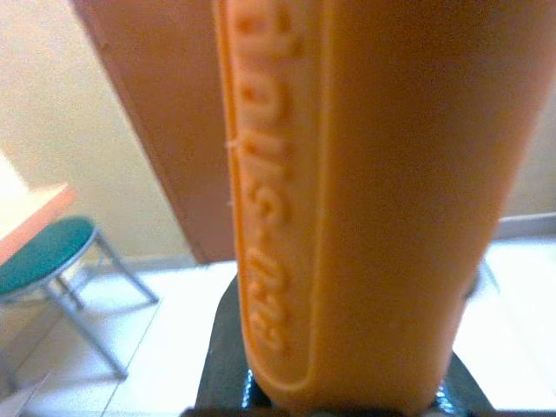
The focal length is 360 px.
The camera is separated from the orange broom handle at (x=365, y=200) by 0.048 m.
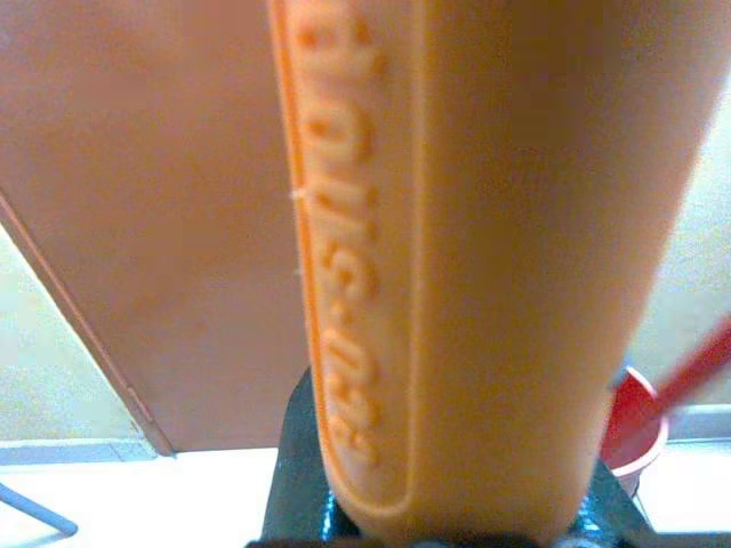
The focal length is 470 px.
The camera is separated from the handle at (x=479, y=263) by 0.049 m.
